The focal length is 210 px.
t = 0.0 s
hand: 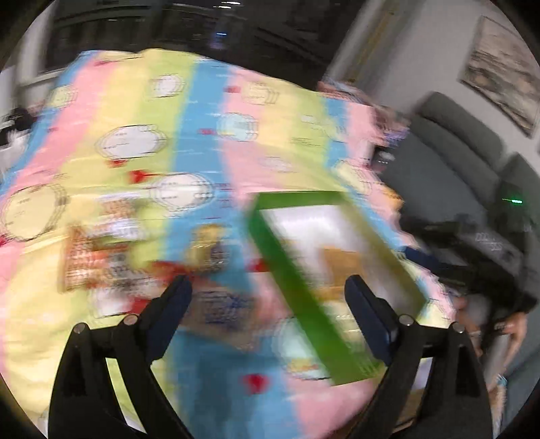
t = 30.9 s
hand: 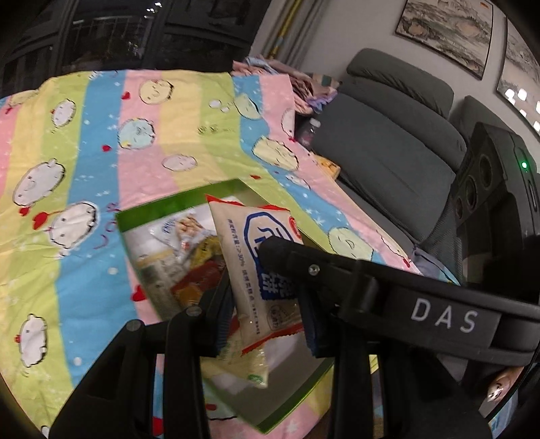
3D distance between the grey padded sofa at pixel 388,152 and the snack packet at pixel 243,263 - 29.4 inches
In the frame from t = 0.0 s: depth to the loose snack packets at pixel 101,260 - 6.1 inches
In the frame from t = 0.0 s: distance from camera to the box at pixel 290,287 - 9.3 inches
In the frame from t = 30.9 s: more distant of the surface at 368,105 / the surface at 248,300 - The surface at 368,105
